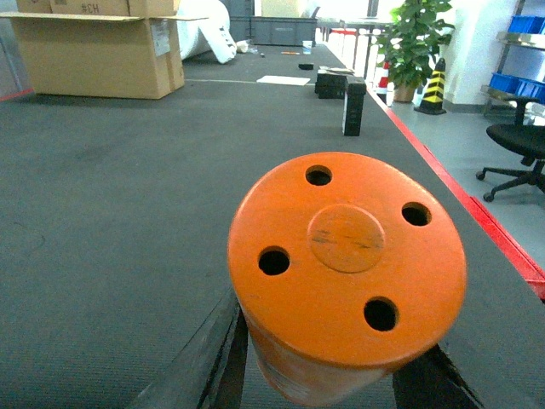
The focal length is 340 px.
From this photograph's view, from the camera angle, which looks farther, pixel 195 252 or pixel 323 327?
pixel 195 252

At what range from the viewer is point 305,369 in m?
0.070

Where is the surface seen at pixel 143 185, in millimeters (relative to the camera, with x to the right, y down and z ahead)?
(-244, -49, 620)

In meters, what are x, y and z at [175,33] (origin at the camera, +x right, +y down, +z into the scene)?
(-0.372, -0.650, 1.238)

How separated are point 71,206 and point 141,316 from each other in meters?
0.291

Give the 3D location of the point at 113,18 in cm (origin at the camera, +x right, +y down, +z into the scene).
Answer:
(-45.6, -53.9, 94.4)

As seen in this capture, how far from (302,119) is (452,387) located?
0.986 metres

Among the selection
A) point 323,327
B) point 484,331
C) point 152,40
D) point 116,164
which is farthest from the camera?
point 152,40

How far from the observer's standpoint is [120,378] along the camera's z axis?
0.309 m

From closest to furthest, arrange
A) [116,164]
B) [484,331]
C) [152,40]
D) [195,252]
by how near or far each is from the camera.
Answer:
[484,331]
[195,252]
[116,164]
[152,40]

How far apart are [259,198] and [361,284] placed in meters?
0.026

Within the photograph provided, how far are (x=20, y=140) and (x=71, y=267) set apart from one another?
1.892 ft

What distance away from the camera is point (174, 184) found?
0.627m

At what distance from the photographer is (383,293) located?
0.062 metres

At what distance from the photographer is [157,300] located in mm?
380

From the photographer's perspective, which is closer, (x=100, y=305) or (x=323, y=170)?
(x=323, y=170)

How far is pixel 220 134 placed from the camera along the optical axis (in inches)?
34.40

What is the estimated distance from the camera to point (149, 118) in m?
0.980

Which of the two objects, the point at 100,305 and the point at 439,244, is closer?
the point at 439,244

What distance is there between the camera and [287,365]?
73 mm

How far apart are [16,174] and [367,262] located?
0.787 metres

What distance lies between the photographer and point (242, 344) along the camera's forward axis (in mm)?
79

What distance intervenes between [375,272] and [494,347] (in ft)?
1.208
